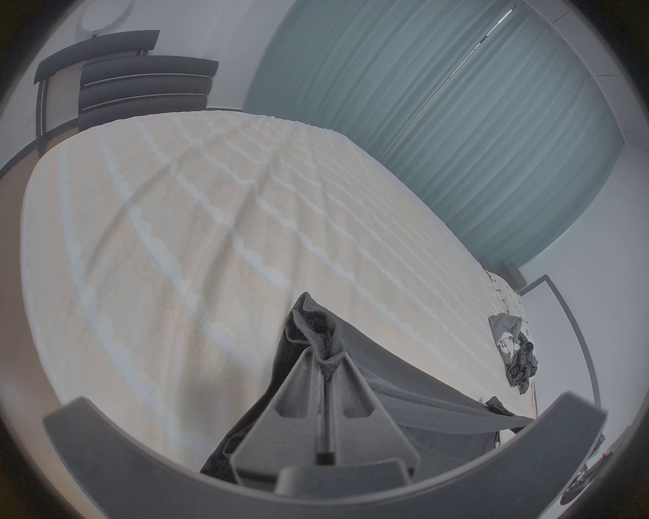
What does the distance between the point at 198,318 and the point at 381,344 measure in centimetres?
19.5

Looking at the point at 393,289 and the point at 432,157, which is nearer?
the point at 393,289

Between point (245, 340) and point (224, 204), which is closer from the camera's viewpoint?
point (245, 340)

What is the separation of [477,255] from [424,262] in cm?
154.2

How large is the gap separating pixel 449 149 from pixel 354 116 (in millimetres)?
816

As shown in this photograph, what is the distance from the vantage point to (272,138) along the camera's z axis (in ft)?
1.28

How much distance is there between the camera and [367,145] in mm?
1301

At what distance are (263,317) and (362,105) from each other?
5.510 ft

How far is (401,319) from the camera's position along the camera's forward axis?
0.24 metres

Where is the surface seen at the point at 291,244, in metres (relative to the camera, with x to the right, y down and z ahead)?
(-0.039, -0.019, 0.214)

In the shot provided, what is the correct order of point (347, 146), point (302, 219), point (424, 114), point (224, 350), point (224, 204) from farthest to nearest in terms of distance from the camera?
1. point (424, 114)
2. point (347, 146)
3. point (302, 219)
4. point (224, 204)
5. point (224, 350)

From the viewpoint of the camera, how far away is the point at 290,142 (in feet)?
1.44

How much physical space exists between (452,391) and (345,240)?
0.973 feet

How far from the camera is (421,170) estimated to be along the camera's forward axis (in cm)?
123.0

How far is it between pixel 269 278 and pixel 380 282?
171 mm

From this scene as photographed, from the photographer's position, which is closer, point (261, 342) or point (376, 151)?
point (261, 342)

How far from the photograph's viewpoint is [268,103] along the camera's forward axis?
138.8 centimetres

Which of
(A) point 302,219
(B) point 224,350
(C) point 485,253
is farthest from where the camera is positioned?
(C) point 485,253

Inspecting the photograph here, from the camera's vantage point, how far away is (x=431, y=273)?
400 mm

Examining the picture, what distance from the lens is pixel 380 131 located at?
1197 mm

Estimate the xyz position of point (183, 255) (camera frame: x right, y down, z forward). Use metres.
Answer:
(-0.126, -0.004, 0.132)

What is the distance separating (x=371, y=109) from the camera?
1121 mm

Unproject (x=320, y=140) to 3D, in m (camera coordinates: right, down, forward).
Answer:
(-0.013, -0.488, 0.636)
